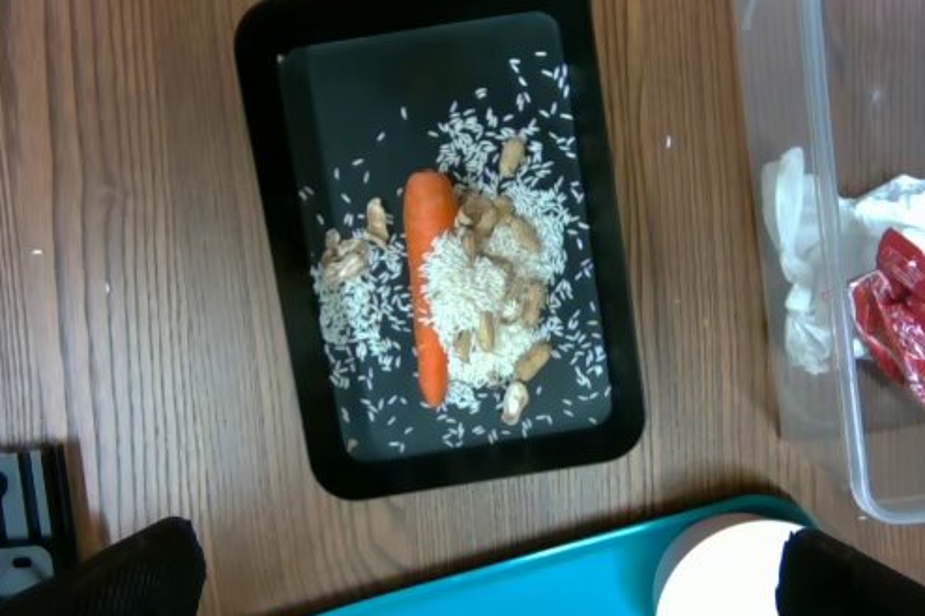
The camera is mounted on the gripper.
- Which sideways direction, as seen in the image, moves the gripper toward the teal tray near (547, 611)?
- right
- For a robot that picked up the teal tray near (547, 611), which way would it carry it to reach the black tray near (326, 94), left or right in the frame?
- left
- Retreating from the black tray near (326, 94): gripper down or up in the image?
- down
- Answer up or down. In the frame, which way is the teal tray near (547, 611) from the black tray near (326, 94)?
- down
